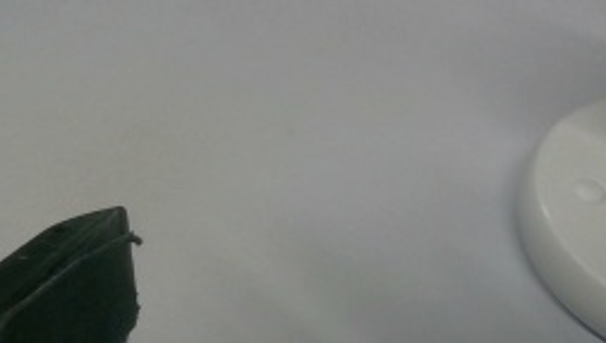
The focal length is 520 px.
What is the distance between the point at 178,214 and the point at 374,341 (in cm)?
10.4

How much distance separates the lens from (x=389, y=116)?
265mm

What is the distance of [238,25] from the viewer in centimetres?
33.2

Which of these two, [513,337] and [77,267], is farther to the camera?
[513,337]

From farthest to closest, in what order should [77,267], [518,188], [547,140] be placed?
[518,188] > [547,140] > [77,267]

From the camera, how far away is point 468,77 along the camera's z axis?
280 millimetres

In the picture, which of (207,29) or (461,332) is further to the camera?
(207,29)

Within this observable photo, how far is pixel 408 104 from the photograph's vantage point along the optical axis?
0.885 ft

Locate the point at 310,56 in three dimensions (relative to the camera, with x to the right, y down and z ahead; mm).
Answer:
(5, -66, 304)

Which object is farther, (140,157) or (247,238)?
(140,157)

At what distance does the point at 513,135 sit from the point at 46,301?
0.752 ft

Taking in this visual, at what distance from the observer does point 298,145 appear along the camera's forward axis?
0.843 ft

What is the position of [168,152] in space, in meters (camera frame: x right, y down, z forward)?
(-0.066, -0.009, 0.261)

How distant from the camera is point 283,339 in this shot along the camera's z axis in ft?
0.622

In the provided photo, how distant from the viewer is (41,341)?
0.065 m

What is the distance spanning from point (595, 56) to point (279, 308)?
0.224 m

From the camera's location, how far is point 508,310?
18.8 centimetres

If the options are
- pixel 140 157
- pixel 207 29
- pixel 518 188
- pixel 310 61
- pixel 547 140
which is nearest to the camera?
pixel 547 140

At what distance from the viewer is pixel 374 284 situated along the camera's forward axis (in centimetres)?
20.2

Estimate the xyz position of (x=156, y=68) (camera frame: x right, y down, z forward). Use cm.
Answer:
(-8.4, -5.9, 30.9)

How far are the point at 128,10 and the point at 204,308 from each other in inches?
9.17

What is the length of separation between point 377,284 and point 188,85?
161mm

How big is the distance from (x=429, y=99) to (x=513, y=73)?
0.051 metres
